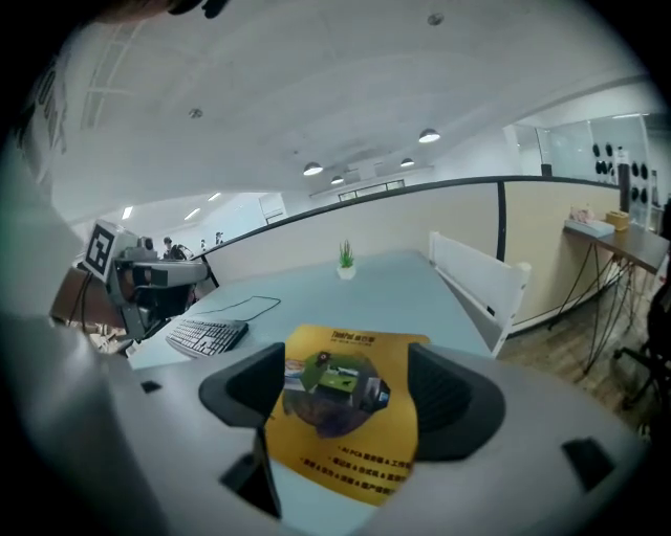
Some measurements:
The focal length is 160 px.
**Question:** Could you check which is nearer to the camera, pixel <469, 208> or pixel <198, 219>?
**Answer:** Pixel <469, 208>.

**Question:** Could you check which is nearer to the camera, pixel <433, 251> or pixel <245, 221>?
**Answer:** Pixel <433, 251>.

**Question:** Could you check which is nearer to the camera, pixel <237, 293> or pixel <346, 377>?
**Answer:** Pixel <346, 377>.

**Question:** how far away is pixel <331, 267> from the camera in this shot
**Answer:** 69.2 centimeters.

